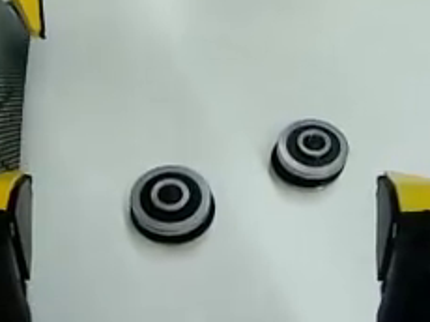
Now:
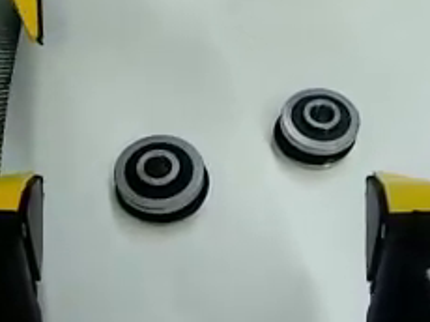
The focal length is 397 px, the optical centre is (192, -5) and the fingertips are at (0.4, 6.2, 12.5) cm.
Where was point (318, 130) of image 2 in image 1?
[311, 157]
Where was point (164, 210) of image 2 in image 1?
[176, 232]
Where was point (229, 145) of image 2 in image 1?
[230, 172]
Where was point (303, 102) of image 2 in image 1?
[297, 132]
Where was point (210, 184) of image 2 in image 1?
[216, 208]
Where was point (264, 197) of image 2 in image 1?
[263, 218]
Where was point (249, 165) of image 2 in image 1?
[249, 190]
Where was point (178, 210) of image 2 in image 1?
[188, 232]
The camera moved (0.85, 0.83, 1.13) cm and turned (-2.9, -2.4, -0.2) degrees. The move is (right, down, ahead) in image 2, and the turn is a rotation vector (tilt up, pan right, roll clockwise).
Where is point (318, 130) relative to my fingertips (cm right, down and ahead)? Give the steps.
In image 1: (311, 157)
Lens distortion: too large to triangulate
Depth by eye: about 18.2 cm
Right of the camera: about 6.2 cm
Down from the camera: about 6.7 cm
From the fingertips = (right, down, depth) - fingertips = (6.2, 6.7, 18.2) - (0.4, 6.2, 12.5) = (5.8, 0.5, 5.7) cm
Between the fingers? no
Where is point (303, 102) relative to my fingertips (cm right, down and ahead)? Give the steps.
In image 1: (297, 132)
Lens distortion: noticeable, but triangulation still works here
Corrected for the turn = (297, 132) rotated by (2.9, 2.4, 0.2) degrees = (313, 112)
Shift in x = 313 - 303 = 10 px
Pixels from centre = 313 - 192 = 121 px
Depth = (focal length * move right - pixels from centre * move ahead) / shift = (397 * 0.85 - 121 * 1.13) / 10 = (337.45 - 136.73) / 10 = 200.72 / 10 = 20.1 cm
Right of the camera: about 5.9 cm
Down from the camera: about 5.7 cm
From the fingertips = (right, down, depth) - fingertips = (5.9, 5.7, 20.1) - (0.4, 6.2, 12.5) = (5.5, -0.5, 7.6) cm
Between the fingers? no
